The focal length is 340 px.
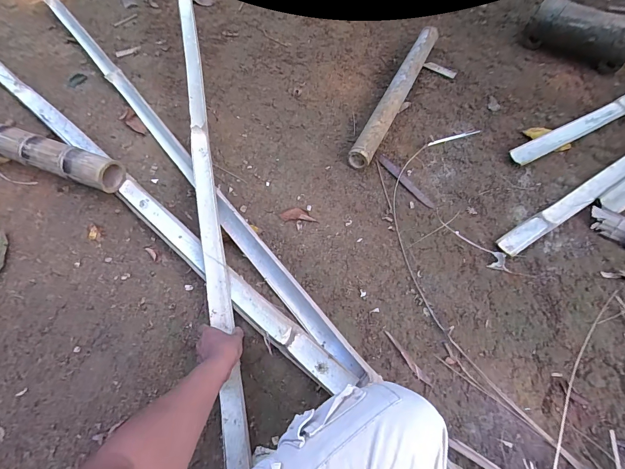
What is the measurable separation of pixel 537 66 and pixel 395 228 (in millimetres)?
775

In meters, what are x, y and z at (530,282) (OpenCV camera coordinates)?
(0.463, 0.103, 0.723)

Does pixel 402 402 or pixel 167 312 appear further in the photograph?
pixel 167 312

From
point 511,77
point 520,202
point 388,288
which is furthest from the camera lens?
point 511,77

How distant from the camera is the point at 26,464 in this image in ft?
1.89

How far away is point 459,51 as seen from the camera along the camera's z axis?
110.7cm

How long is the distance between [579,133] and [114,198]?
119.3cm

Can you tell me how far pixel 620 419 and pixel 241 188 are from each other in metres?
0.87

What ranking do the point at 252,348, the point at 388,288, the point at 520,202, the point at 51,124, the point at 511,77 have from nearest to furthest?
1. the point at 252,348
2. the point at 388,288
3. the point at 520,202
4. the point at 51,124
5. the point at 511,77

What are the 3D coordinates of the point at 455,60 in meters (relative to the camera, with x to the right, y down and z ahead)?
(0.456, -0.553, 1.085)

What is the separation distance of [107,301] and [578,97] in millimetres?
1333

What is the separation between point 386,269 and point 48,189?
2.753 ft

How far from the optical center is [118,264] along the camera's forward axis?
0.77m

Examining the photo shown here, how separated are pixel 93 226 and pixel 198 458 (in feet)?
1.82

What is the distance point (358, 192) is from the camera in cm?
84.5

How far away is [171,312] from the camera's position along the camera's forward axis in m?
0.69

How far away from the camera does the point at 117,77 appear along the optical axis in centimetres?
99.3

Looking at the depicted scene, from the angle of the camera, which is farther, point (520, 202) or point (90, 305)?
point (520, 202)

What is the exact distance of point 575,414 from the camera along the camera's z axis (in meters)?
0.59

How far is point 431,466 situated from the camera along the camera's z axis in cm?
39.0

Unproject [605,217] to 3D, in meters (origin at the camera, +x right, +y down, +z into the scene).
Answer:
(0.658, -0.038, 0.763)

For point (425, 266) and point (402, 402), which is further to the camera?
point (425, 266)

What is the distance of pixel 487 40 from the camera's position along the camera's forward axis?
111.3 cm
